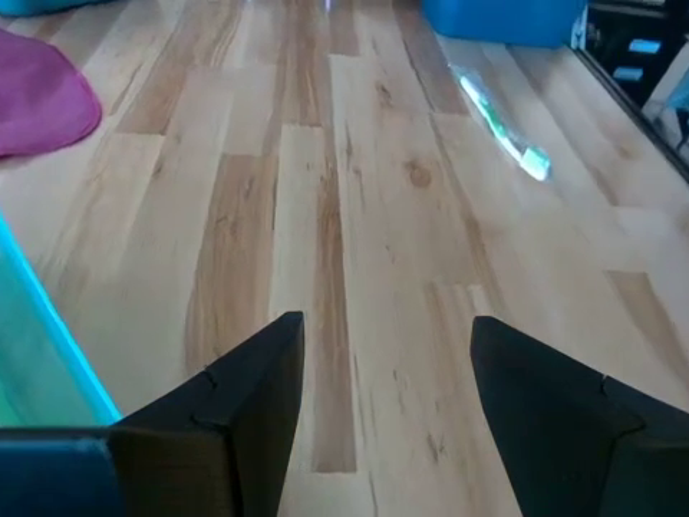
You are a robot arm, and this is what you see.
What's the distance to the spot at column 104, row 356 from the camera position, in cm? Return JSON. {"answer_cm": 22.9}
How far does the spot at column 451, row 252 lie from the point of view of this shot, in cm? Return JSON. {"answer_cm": 31.1}
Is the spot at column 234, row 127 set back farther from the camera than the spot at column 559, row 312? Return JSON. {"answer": true}
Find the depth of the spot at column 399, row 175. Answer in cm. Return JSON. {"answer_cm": 36.3}
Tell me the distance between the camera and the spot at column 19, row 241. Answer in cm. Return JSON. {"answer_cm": 27.2}
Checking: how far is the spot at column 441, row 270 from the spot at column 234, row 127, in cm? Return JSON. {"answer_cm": 20.8}
